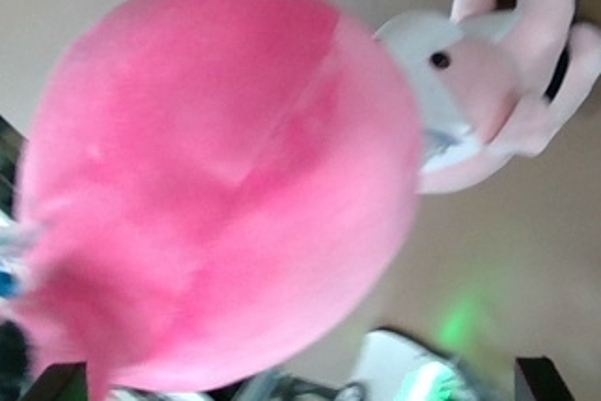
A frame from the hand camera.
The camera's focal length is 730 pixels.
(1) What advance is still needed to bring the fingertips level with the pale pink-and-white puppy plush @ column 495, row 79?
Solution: 0.258 m from the fingertips.
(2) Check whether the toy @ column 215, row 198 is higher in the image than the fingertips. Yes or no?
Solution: Yes.
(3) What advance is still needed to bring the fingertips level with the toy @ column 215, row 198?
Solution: 0.129 m from the fingertips.
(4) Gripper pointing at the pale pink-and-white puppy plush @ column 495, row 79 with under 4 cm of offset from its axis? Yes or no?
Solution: No
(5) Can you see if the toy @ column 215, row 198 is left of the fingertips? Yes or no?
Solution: Yes
